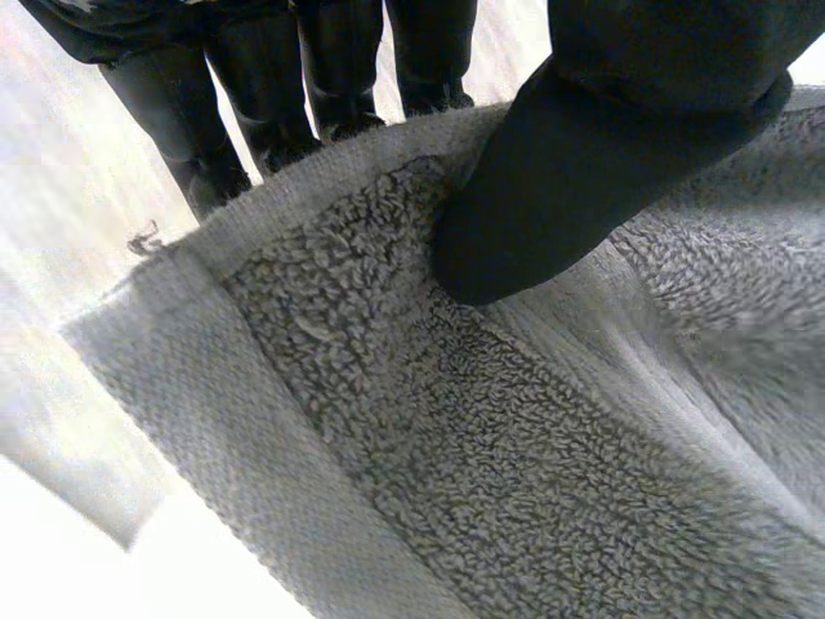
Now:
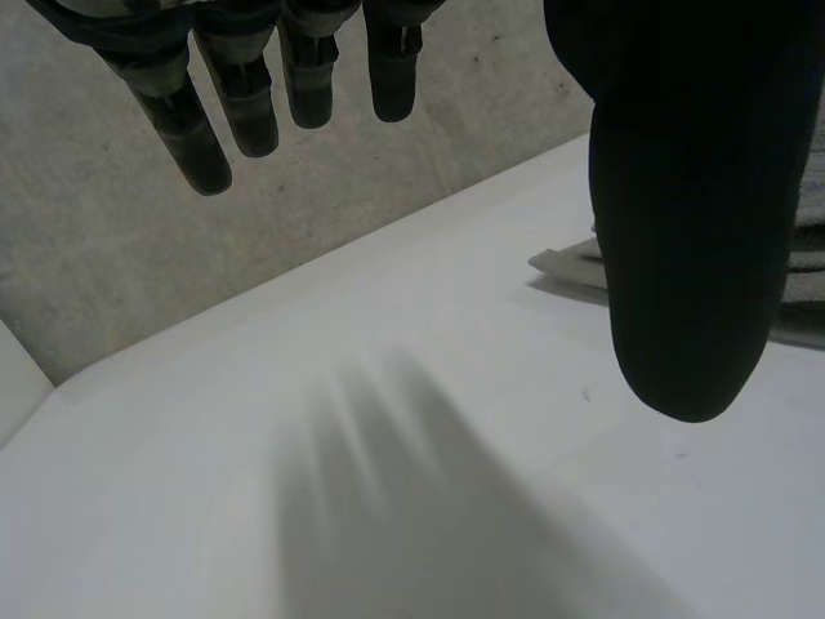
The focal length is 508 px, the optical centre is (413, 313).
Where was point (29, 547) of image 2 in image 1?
out of view
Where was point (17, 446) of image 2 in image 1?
out of view
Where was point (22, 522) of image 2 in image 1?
out of view
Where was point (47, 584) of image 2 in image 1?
out of view
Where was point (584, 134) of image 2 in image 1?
hidden
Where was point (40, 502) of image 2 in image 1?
out of view
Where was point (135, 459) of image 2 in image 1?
out of view
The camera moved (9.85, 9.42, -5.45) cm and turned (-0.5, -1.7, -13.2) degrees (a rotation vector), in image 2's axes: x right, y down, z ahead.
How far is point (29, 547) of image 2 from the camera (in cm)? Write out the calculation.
Same point in image 1: out of view, so can't triangulate
Depth ≈ 29.4 cm
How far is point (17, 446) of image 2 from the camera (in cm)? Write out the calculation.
Same point in image 1: out of view, so can't triangulate
Depth ≈ 45.9 cm
